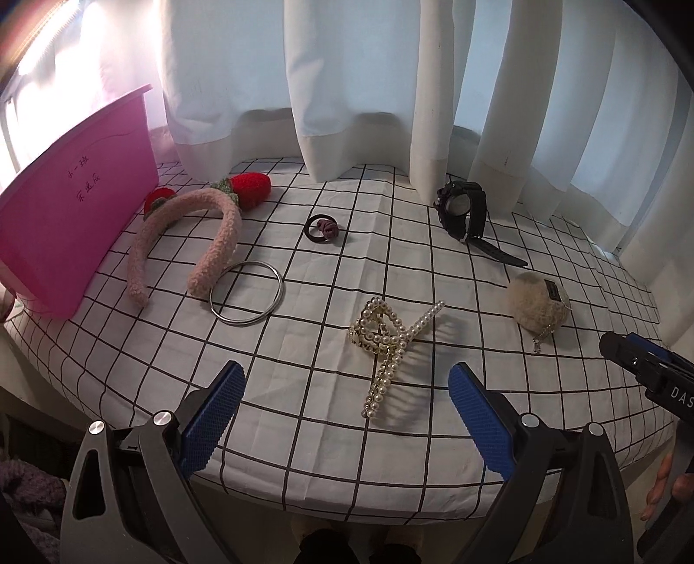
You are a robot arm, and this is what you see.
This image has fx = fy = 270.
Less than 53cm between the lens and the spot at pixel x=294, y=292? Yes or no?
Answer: yes
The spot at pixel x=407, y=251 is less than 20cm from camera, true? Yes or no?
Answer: no
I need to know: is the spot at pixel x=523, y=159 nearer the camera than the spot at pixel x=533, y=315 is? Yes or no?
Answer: no
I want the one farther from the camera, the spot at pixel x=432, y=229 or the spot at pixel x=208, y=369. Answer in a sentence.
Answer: Of the spot at pixel x=432, y=229 and the spot at pixel x=208, y=369, the camera is farther from the spot at pixel x=432, y=229.
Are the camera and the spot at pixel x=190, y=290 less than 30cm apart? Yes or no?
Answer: yes
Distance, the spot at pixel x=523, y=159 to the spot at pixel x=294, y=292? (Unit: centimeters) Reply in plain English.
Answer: Straight-line distance, the spot at pixel x=523, y=159 to the spot at pixel x=294, y=292: 33.1cm.
